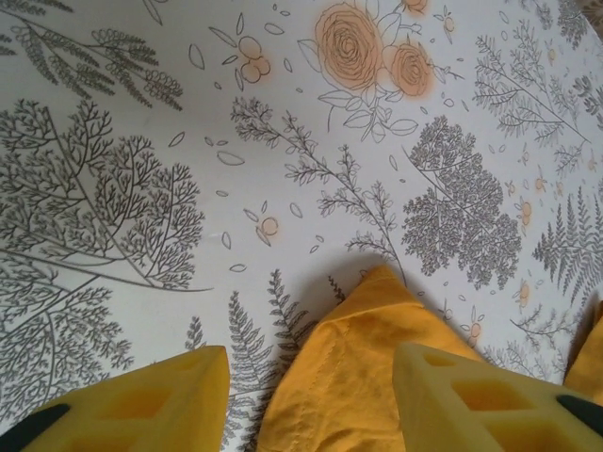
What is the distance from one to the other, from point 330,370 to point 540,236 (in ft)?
0.68

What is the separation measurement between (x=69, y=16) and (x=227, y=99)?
0.06 metres

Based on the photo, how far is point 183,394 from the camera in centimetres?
6.7

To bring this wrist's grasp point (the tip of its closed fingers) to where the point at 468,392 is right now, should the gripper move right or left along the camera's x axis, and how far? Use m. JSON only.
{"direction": "right", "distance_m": 0.030}

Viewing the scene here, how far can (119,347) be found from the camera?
126mm

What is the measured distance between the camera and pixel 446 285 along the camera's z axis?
0.22 m

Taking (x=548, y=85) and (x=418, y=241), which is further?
(x=548, y=85)

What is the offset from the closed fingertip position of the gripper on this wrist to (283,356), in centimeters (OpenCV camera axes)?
(-1.1, 2.3, 6.8)

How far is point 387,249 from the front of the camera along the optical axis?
0.626 feet

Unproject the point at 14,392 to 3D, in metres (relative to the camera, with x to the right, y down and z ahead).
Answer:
(-0.089, 0.051, 0.112)

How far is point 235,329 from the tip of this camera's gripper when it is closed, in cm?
6.3

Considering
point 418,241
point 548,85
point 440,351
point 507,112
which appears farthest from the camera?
point 548,85

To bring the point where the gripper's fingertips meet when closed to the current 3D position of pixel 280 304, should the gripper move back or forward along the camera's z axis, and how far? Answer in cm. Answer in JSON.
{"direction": "forward", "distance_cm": 6.5}

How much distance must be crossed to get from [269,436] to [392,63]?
18.5cm

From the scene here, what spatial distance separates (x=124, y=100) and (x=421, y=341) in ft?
0.53

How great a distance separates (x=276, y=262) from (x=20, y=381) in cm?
9.4

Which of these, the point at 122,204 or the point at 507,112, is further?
the point at 507,112

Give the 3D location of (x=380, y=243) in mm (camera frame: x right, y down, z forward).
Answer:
(39, 9, 188)

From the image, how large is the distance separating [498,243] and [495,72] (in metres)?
0.11

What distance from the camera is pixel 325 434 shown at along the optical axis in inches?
6.39

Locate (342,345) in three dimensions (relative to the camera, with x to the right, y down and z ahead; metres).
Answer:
(0.017, 0.053, 0.163)

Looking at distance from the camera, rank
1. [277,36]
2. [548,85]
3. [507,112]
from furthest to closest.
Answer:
[548,85] → [507,112] → [277,36]

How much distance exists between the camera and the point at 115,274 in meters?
0.12

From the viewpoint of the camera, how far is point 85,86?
0.12 m

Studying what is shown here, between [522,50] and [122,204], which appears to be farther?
[522,50]

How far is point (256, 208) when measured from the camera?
15.1 centimetres

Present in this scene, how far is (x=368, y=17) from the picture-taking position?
176 millimetres
